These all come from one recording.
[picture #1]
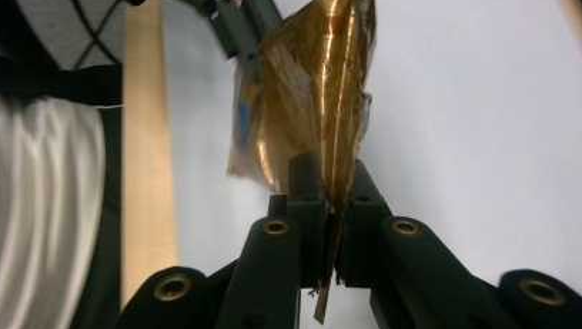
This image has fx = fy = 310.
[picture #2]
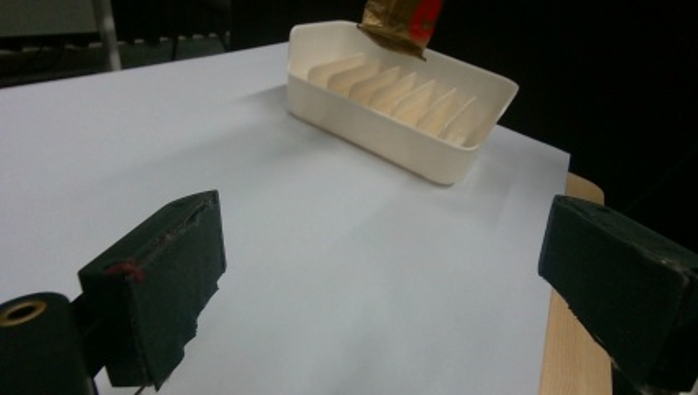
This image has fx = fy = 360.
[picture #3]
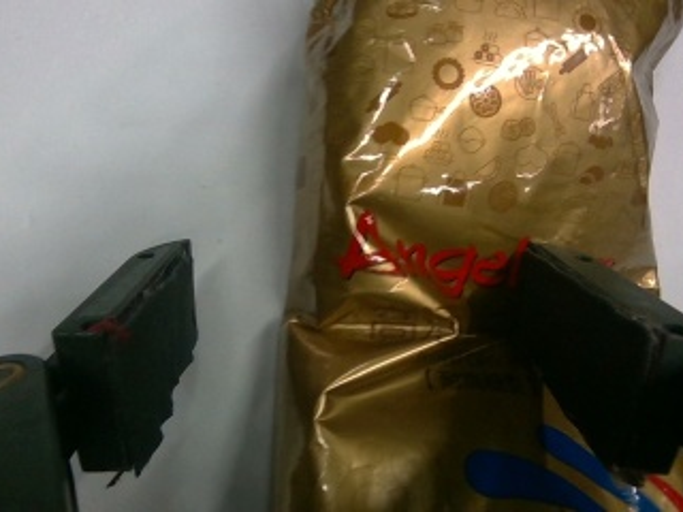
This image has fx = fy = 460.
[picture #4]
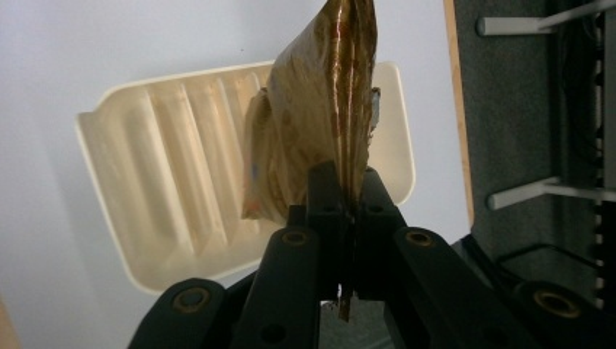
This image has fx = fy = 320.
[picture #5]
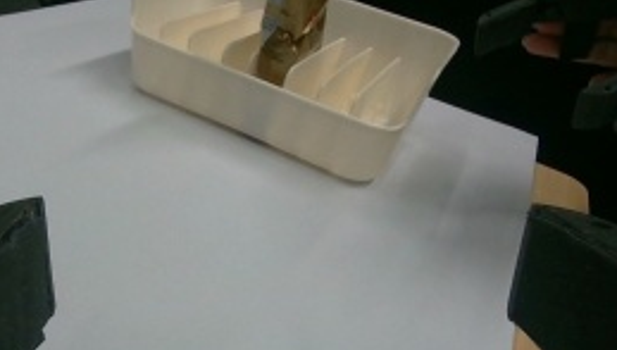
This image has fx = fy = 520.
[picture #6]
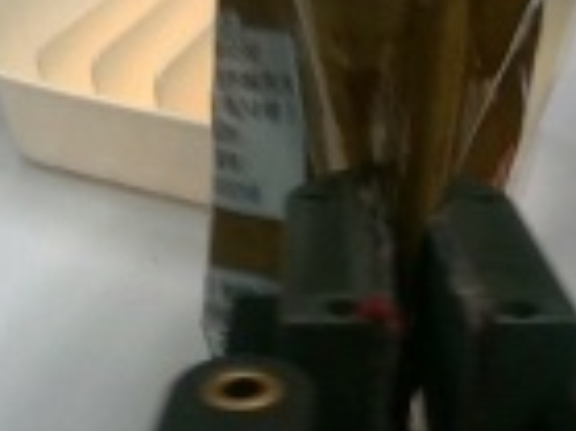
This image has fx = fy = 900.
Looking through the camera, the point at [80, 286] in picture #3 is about 4 inches away.
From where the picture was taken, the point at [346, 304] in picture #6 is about 3 inches away.
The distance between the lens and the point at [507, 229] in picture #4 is 59 inches.
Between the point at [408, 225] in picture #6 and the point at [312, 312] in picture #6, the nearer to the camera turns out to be the point at [312, 312] in picture #6.
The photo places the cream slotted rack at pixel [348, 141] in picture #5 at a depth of 14 inches.
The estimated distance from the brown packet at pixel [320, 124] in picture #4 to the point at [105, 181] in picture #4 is 7 inches.
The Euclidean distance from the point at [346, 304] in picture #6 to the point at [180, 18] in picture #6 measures 13 inches.
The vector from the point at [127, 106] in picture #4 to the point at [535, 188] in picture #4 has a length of 69 inches.
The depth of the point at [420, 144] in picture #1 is 13 inches.
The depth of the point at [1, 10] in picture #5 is 84 inches.
